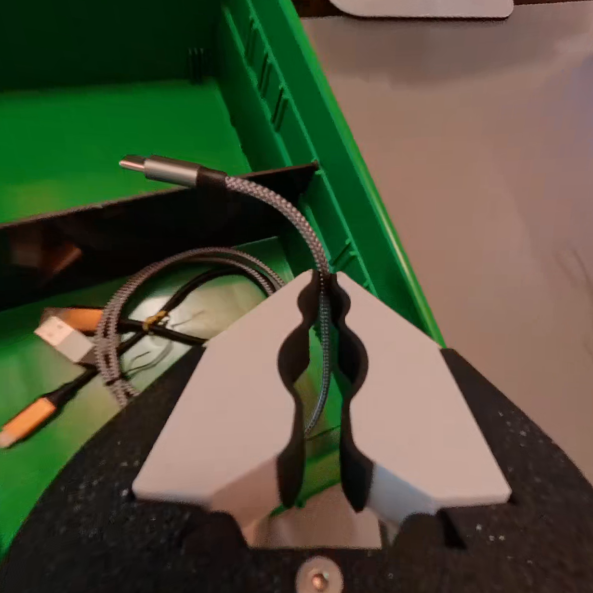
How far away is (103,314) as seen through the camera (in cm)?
21.1

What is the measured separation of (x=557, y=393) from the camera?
0.919 feet

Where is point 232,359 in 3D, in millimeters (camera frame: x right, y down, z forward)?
(-15, 15, 94)

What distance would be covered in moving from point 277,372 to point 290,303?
0.029m

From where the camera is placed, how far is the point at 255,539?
0.202 meters

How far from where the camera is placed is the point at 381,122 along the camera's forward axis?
32.6cm

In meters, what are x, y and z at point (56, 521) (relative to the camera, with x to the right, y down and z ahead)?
(-0.037, 0.035, 0.061)

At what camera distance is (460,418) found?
0.075m

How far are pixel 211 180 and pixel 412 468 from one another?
11.6 cm

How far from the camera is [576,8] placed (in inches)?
17.86

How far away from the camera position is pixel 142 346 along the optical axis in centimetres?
22.5

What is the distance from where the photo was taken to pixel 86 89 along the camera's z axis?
0.884ft

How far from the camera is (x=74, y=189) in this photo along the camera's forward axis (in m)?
0.246

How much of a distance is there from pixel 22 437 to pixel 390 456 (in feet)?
0.668

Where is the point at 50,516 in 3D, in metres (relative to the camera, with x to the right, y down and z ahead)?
(-0.038, 0.035, 0.062)

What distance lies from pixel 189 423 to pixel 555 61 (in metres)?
0.528
